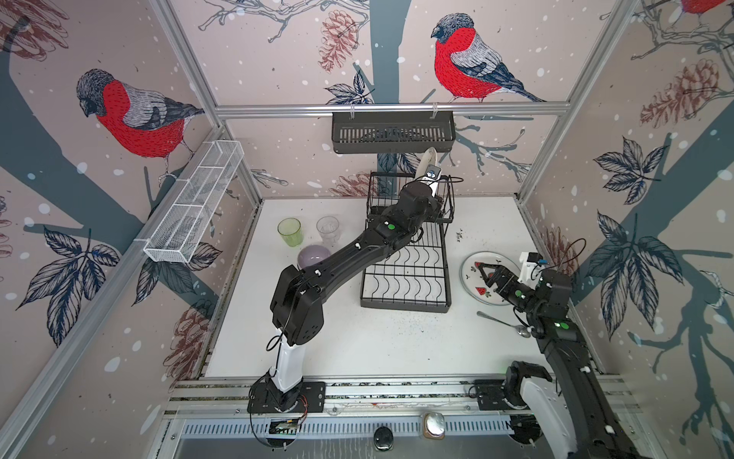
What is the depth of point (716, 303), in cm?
54.4
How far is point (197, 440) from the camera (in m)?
0.704
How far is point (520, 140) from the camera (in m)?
1.067
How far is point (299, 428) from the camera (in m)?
0.708
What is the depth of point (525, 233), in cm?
111.4
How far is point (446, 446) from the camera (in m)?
0.683
